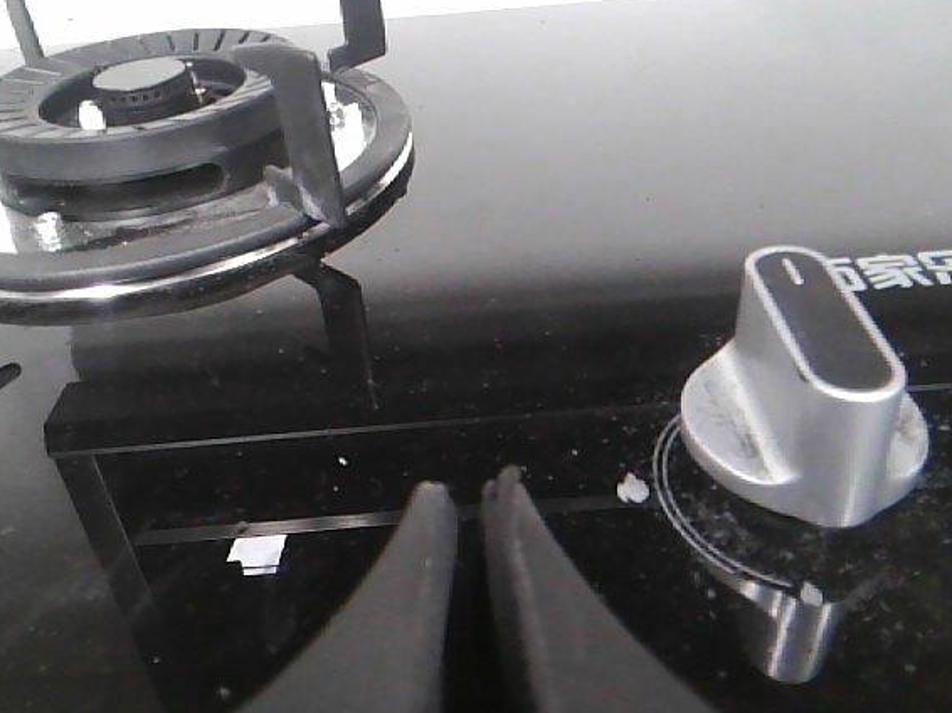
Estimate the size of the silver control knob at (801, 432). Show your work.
Physical span: about 3.9 cm
Edges: (766, 507), (862, 307)
Span in pixels = sqrt((862 - 766)^2 + (507 - 307)^2) = 222 px
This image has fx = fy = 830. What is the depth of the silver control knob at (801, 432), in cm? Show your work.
Distance from the camera = focal length * physical span / span in pixels = 830 * 3.9 / 222 = 14.6 cm
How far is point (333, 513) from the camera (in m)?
0.17
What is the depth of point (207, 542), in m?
0.17
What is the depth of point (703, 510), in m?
0.16
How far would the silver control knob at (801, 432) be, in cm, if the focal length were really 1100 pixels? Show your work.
Distance from the camera = focal length * physical span / span in pixels = 1100 * 3.9 / 222 = 19.3 cm
